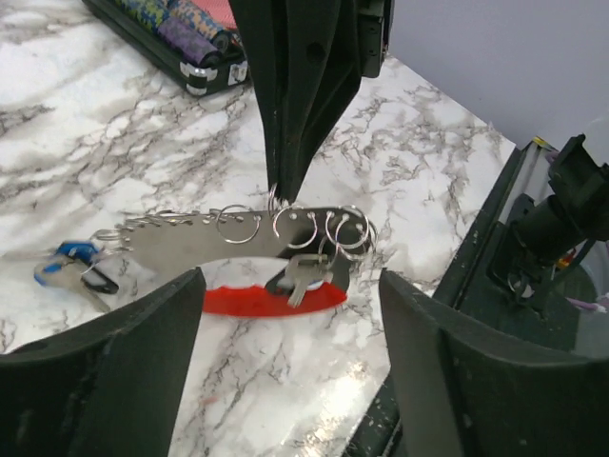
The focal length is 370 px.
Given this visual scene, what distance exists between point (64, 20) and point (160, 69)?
0.12m

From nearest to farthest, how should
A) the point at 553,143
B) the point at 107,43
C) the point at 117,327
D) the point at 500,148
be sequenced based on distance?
the point at 117,327
the point at 107,43
the point at 500,148
the point at 553,143

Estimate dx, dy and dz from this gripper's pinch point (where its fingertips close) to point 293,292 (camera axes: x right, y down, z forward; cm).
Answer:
(-0.1, 1.4, 5.3)

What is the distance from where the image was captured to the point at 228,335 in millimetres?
273

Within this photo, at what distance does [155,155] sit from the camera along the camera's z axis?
0.35m

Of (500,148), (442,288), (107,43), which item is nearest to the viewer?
(442,288)

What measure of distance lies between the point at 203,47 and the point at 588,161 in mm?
409

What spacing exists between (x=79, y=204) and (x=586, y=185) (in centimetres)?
45.8

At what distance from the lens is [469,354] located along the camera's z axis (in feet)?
0.23

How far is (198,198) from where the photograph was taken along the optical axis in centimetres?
33.6

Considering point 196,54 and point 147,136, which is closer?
point 147,136

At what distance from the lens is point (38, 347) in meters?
0.07

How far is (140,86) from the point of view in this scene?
397mm

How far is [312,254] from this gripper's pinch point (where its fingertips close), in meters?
0.05

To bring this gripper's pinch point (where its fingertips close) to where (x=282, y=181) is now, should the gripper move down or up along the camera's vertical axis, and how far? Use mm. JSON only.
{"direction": "up", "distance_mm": 45}

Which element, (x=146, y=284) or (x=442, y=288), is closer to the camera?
(x=146, y=284)

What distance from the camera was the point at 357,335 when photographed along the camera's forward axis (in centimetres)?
31.0

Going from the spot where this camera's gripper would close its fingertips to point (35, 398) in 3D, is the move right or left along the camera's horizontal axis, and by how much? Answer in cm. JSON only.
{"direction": "left", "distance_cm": 3.6}

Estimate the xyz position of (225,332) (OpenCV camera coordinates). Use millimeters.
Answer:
(-59, 73, 273)

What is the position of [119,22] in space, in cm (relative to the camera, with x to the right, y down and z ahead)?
(-21.2, -23.8, 41.6)

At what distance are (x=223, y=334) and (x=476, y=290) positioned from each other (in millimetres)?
270

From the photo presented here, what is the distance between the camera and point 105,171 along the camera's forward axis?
0.32 m

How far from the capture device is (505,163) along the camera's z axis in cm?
58.9

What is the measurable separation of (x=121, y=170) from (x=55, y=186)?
51mm

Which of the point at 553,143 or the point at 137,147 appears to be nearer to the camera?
the point at 137,147

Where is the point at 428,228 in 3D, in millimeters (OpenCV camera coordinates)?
(138, -5, 424)

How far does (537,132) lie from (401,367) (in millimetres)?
706
